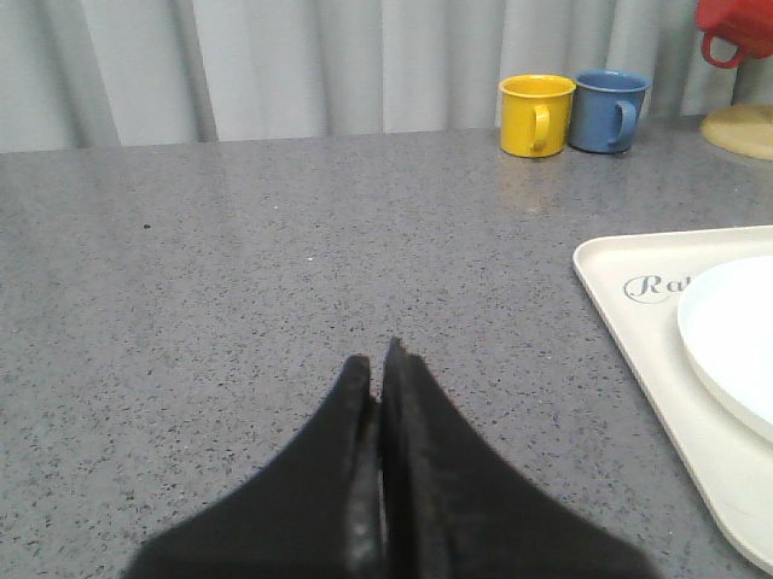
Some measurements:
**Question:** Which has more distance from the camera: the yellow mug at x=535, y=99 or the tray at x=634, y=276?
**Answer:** the yellow mug

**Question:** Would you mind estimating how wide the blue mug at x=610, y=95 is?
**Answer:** 6.5 cm

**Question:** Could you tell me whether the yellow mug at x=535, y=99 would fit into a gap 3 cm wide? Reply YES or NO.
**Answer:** NO

